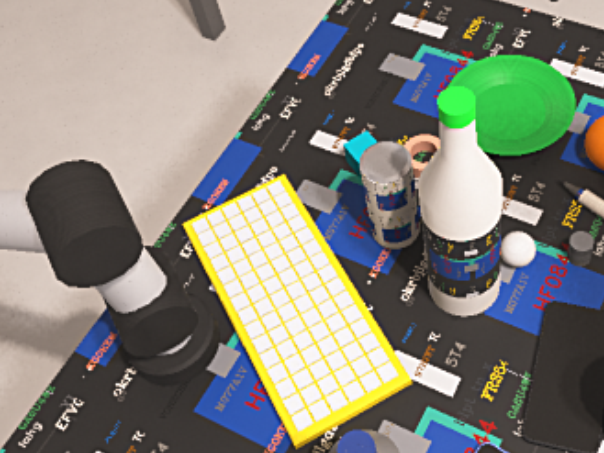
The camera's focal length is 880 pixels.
In this photo, of point (101, 439) and point (191, 158), the one closer to the camera is point (101, 439).
Looking at point (371, 386) and point (500, 142), what sits nearer the lens is point (371, 386).
Point (388, 375) lies at roughly 88.1 centimeters from the camera.
Taking depth into account, point (101, 439) and point (388, 375) are 29.4 centimeters apart.
Seen from the camera, point (177, 360) lies at a depth of 91.2 centimeters.
The vector from point (371, 386) to point (584, 254) has a length of 26.2 centimeters.
In camera coordinates, point (584, 254) has a depth of 90.4 centimeters.
